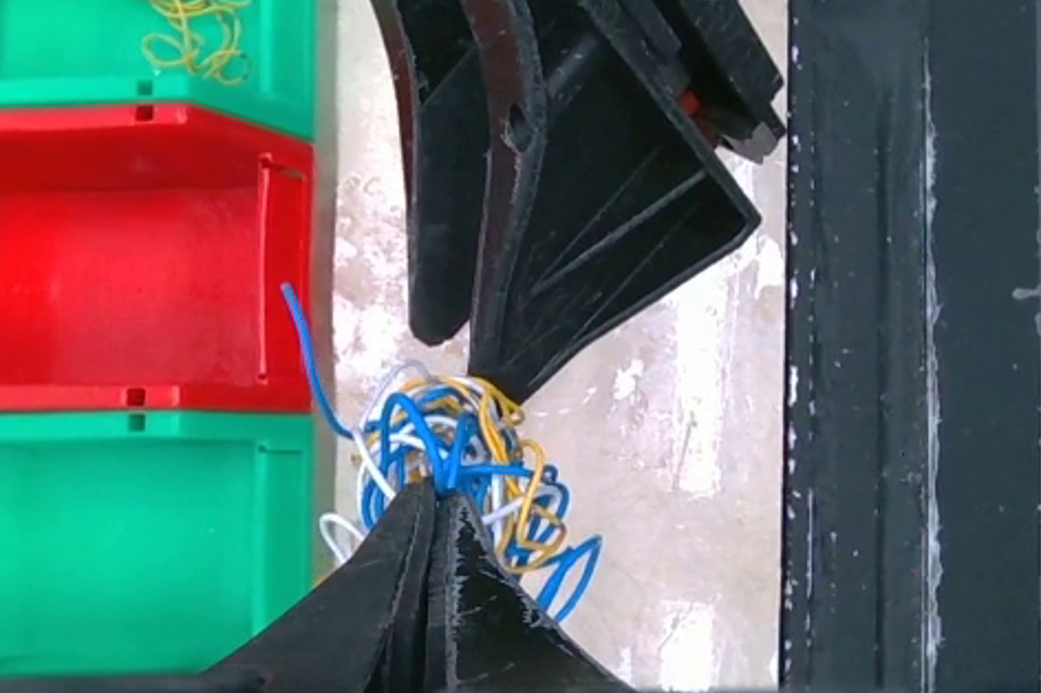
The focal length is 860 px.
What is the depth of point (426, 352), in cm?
40.2
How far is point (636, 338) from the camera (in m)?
0.400
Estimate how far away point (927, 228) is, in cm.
39.2
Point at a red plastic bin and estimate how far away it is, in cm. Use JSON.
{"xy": [45, 257], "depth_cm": 41.0}
